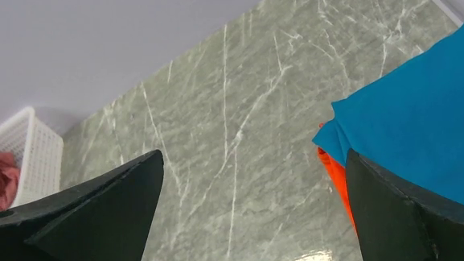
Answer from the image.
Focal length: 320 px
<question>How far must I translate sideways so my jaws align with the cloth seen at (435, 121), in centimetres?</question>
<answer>right by 18.8 centimetres</answer>
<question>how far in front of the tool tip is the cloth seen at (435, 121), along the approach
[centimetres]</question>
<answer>13.4 centimetres</answer>
